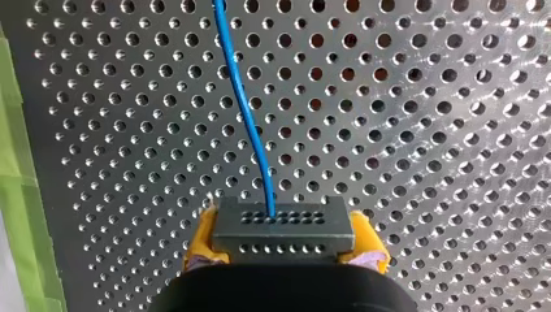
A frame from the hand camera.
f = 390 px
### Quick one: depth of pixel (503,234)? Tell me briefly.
Pixel (503,234) is at a depth of 27.8 centimetres.

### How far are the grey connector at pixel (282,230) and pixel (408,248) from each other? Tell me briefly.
The straight-line distance between the grey connector at pixel (282,230) and pixel (408,248) is 20.9 centimetres.

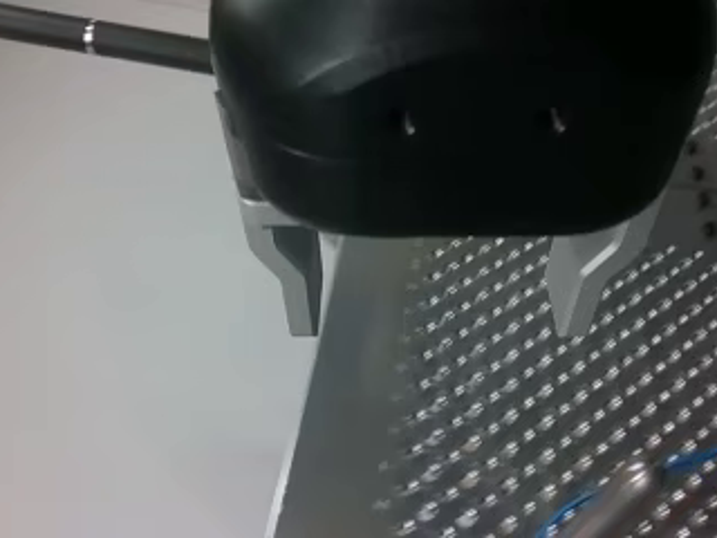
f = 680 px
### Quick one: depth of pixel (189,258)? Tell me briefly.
Pixel (189,258) is at a depth of 44.2 centimetres.

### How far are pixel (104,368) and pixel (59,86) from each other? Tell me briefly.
The straight-line distance between pixel (104,368) and pixel (59,86) is 28.2 centimetres.

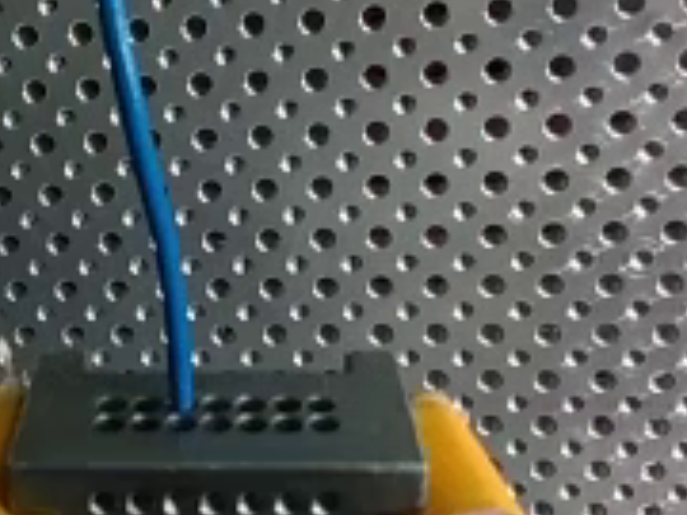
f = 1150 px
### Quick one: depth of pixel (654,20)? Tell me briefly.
Pixel (654,20) is at a depth of 38.5 centimetres.

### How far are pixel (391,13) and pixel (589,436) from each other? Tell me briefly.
The straight-line distance between pixel (391,13) and pixel (589,436) is 18.2 centimetres.

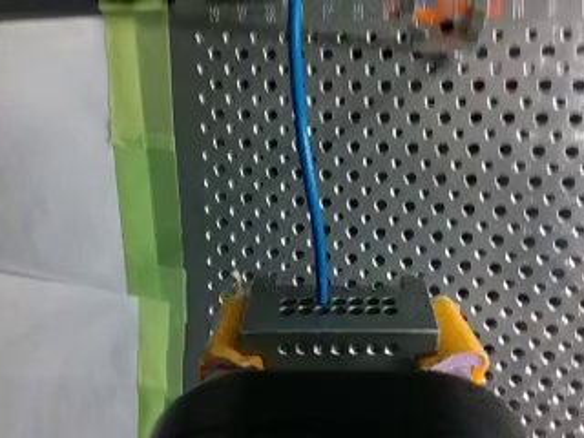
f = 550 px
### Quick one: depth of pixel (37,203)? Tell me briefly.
Pixel (37,203) is at a depth of 46.6 centimetres.

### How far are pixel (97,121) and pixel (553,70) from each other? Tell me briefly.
The straight-line distance between pixel (97,121) and pixel (553,70) is 32.6 centimetres.

